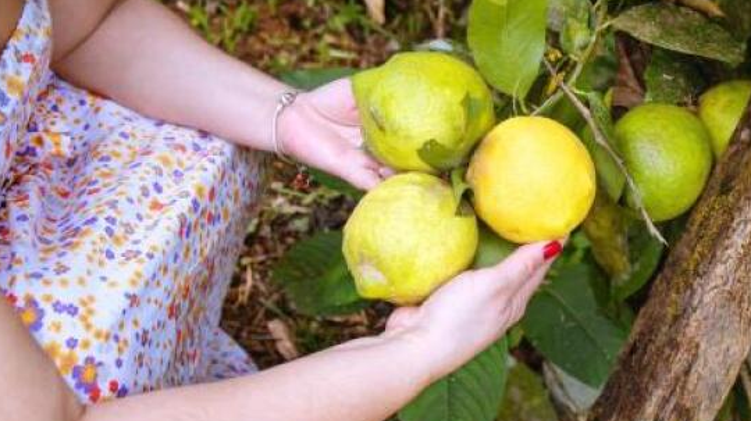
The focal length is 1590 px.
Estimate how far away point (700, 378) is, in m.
1.026
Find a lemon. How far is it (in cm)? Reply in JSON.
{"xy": [408, 238], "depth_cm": 99.7}
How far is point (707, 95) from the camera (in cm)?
115.4
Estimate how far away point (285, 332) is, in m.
1.522
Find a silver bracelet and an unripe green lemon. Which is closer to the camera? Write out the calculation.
Silver bracelet: at (278, 109), depth ≈ 120.9 cm
Unripe green lemon: at (423, 110), depth ≈ 99.7 cm
Compare the depths: 99.7 < 120.9
Answer: unripe green lemon
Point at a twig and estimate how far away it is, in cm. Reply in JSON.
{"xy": [608, 150], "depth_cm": 102.6}
